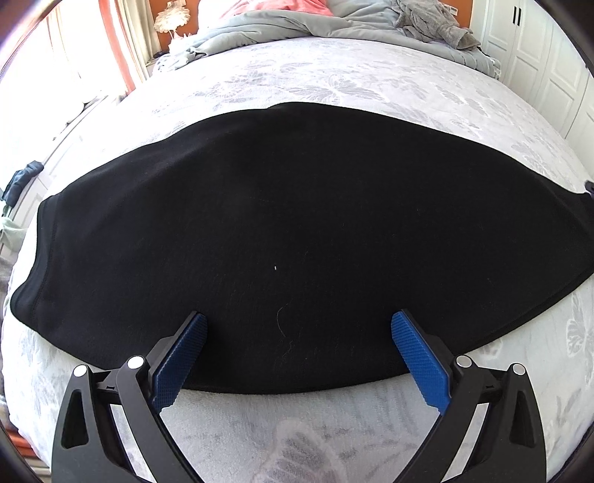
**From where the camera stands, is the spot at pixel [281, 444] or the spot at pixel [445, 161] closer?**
Looks like the spot at pixel [281, 444].

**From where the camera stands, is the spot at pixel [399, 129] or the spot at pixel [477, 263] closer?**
Looks like the spot at pixel [477, 263].

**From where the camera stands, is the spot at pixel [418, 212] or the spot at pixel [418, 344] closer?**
Looks like the spot at pixel [418, 344].

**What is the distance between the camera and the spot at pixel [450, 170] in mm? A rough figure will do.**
Roughly 162 millimeters.

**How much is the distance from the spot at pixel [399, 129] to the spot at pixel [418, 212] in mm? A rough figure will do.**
Estimated: 93 millimeters.

